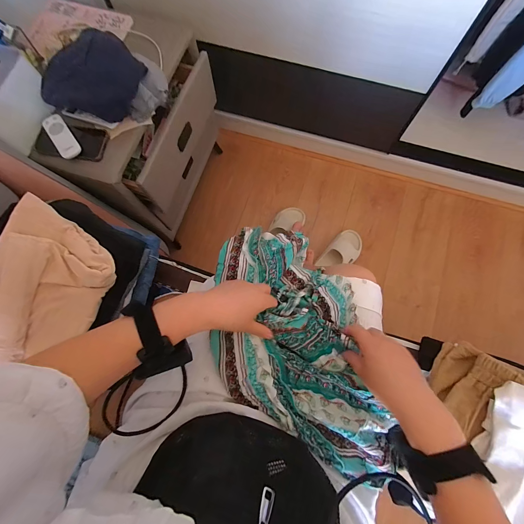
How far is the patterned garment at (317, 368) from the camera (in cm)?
42.2
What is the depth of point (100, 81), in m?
0.554
